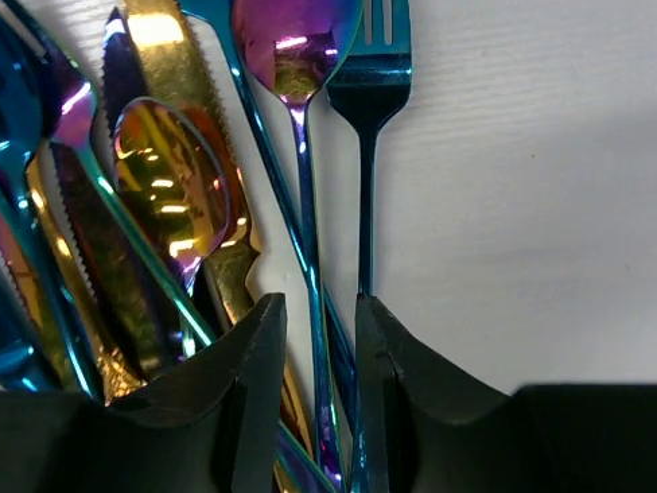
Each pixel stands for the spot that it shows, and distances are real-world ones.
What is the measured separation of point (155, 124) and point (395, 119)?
0.072m

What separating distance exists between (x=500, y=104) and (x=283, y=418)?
127 millimetres

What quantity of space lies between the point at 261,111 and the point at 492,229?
8.3 centimetres

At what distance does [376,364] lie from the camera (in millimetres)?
95

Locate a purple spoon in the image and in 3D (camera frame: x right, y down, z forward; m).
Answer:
(296, 6), at (-0.009, -0.065, 0.141)

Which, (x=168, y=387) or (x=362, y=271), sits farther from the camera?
(x=362, y=271)

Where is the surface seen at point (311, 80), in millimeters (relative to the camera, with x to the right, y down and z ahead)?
(-5, -46, 145)

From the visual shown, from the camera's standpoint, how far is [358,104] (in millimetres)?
149

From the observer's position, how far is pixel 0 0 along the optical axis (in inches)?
5.64

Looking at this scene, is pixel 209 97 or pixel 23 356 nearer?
pixel 209 97

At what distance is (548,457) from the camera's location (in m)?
0.032

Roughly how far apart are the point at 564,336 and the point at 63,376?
175mm

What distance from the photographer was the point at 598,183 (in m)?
0.171

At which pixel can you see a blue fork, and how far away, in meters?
[366,86], 0.147 meters

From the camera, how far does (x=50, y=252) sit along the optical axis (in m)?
0.172

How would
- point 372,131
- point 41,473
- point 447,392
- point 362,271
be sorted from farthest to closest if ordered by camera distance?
point 362,271 → point 372,131 → point 447,392 → point 41,473

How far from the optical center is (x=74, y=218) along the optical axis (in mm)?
170

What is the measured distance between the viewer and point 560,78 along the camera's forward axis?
0.162 m

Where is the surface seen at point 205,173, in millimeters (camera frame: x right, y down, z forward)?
(-36, -21, 153)
